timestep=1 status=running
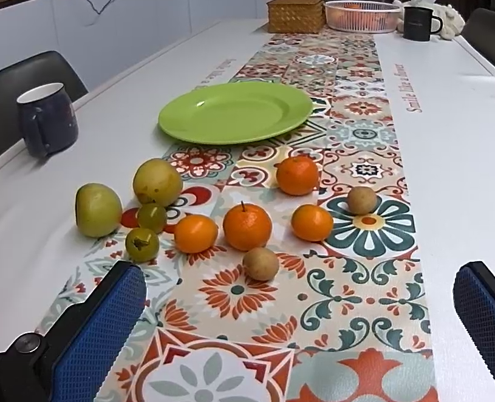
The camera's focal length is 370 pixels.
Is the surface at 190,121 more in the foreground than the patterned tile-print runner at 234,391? no
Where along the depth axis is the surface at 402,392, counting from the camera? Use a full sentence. Along the camera's viewing axis, the surface at 402,392 is 19.3 centimeters out.
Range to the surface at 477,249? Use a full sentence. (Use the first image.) The distance from the camera to the surface at 477,249 is 27.8 centimeters.
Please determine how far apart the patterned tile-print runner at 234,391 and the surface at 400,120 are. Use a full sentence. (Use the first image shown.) The segment joining the patterned tile-print runner at 234,391 and the surface at 400,120 has a length of 42.7 centimeters.
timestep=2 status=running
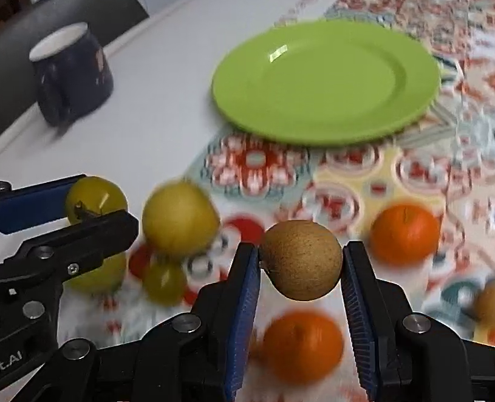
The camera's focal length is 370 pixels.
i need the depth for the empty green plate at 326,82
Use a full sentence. The camera's distance to the empty green plate at 326,82 comes out to 34.1 centimeters.
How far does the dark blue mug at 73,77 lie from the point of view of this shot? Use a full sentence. The depth at the dark blue mug at 73,77 is 35.3 centimeters.
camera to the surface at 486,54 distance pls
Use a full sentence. The camera is separated from the surface at 486,54 by 34.0 centimeters.
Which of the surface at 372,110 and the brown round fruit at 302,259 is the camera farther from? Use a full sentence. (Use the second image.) In terms of distance to the camera, between the surface at 372,110 and the brown round fruit at 302,259 the larger belongs to the surface at 372,110.
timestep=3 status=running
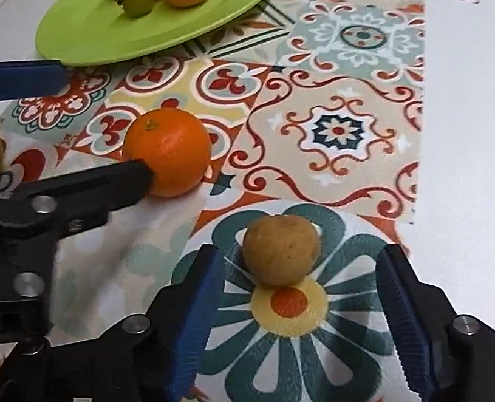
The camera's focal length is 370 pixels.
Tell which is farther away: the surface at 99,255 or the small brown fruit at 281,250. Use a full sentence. Of the surface at 99,255 and the small brown fruit at 281,250, the one with the larger depth is the surface at 99,255.
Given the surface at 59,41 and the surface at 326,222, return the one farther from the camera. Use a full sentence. Between the surface at 59,41 and the surface at 326,222, the more distant from the lens is the surface at 59,41.
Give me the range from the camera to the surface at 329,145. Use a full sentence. The picture puts the surface at 329,145 at a depth of 17.8 centimeters.
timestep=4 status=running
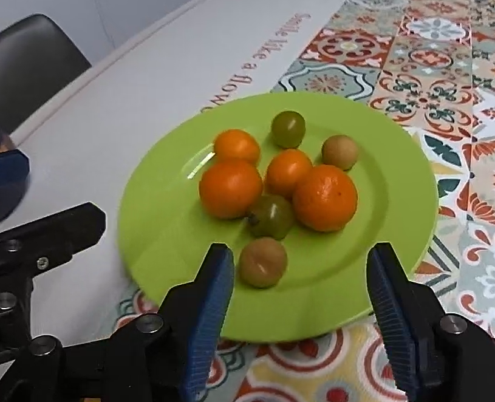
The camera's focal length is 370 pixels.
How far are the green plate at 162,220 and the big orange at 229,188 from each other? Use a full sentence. The distance of the green plate at 162,220 from the big orange at 229,188 is about 5.9 centimeters.
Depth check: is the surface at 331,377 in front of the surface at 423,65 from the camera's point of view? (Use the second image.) yes
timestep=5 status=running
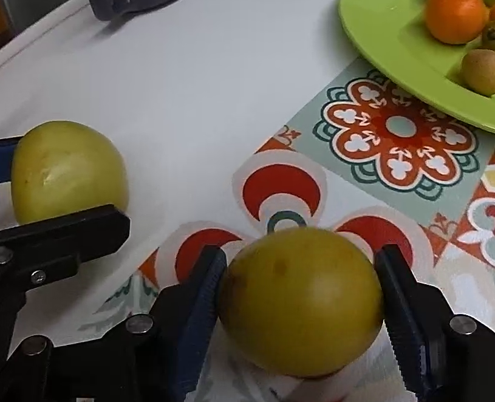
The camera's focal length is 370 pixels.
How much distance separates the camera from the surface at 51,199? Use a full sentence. The estimated depth of the surface at 51,199 from the camera is 10.9 centimeters.
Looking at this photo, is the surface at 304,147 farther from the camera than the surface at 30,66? no
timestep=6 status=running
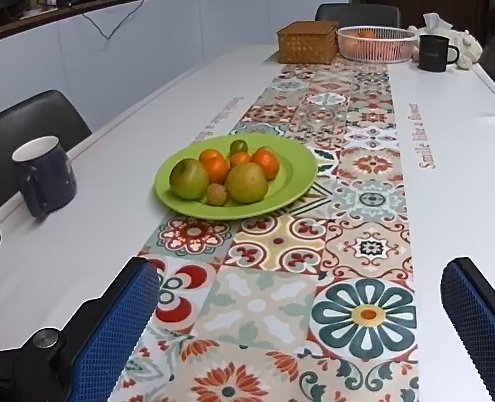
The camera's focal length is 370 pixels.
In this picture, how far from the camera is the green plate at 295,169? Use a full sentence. The distance from the camera to the green plate at 295,169 is 49.7 centimeters.
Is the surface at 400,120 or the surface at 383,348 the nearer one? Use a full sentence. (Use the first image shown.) Out of the surface at 400,120 and the surface at 383,348, closest to the camera is the surface at 383,348.
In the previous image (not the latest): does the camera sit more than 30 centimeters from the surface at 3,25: yes
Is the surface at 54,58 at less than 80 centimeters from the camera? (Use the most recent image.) no
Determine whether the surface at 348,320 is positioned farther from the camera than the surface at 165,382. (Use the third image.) yes
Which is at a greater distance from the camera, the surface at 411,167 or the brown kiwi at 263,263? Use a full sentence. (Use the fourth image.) When the surface at 411,167 and the brown kiwi at 263,263 are compared by camera distance, the farther is the surface at 411,167.
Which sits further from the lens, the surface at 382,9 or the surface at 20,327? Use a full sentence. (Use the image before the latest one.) Comparing the surface at 20,327 with the surface at 382,9, the object at greater depth is the surface at 382,9.
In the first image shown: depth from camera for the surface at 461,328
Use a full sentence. The surface at 461,328 is at a depth of 22.0 centimeters.
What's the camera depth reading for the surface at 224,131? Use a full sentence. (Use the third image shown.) The distance from the camera to the surface at 224,131 is 19.3 centimeters.
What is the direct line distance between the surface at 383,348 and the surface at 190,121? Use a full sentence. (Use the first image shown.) Between the surface at 383,348 and the surface at 190,121, the distance is 40.5 centimeters.
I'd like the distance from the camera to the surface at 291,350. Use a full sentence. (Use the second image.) Looking through the camera, the surface at 291,350 is about 16.5 centimeters away.
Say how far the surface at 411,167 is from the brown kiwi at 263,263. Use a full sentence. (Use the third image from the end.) As the crow flies, the surface at 411,167 to the brown kiwi at 263,263 is 12.2 centimeters.
